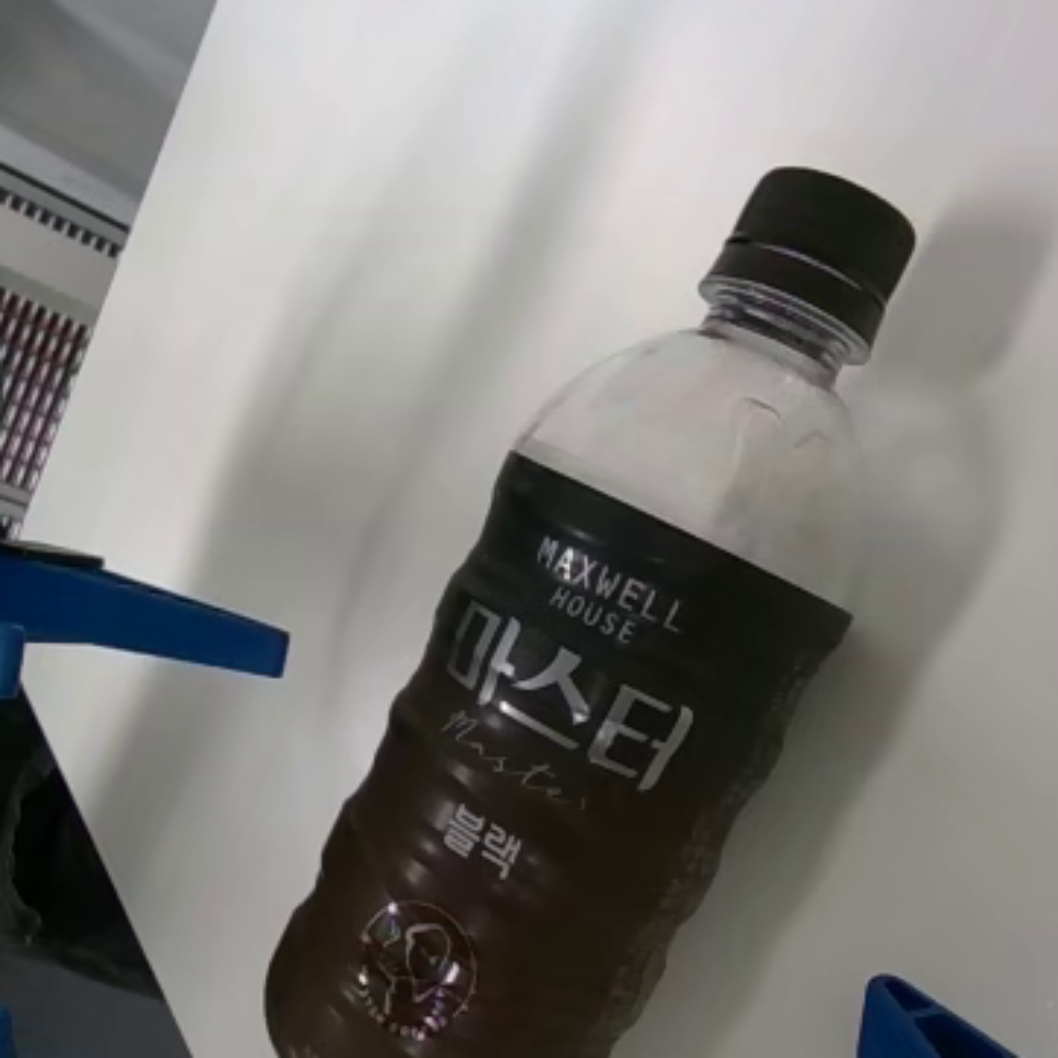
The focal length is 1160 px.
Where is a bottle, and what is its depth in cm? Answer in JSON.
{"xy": [647, 603], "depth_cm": 18.4}
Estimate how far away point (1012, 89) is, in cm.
22.2
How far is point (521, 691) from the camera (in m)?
0.191
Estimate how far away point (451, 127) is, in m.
0.430
